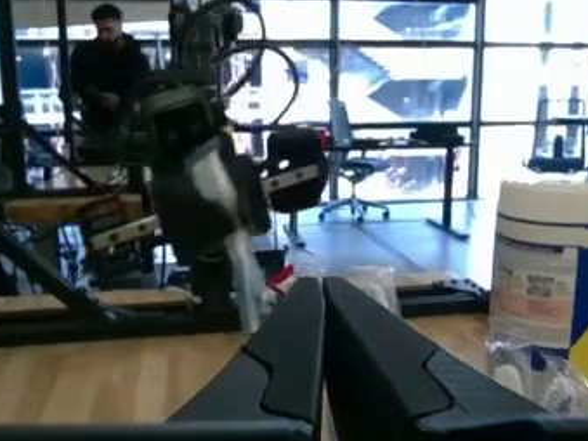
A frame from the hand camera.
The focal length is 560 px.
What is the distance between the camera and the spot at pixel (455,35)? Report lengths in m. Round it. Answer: I'd say 4.65 meters.
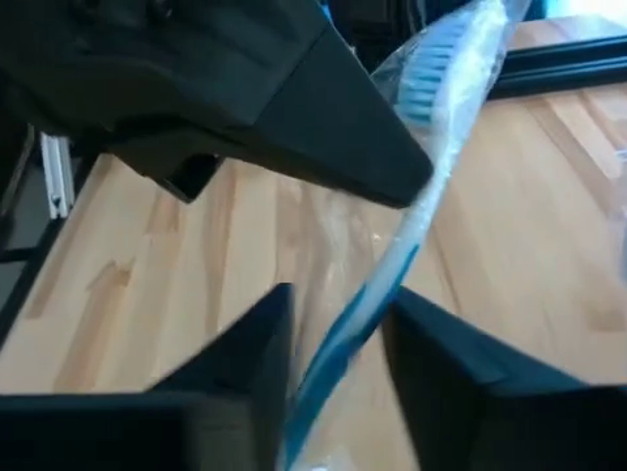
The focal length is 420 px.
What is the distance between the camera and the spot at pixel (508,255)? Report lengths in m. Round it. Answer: I'd say 0.35 meters.
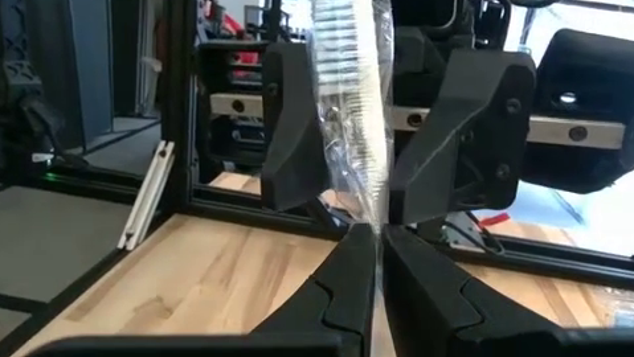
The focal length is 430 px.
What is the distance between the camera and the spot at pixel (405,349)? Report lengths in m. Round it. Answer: I'd say 0.08 meters.
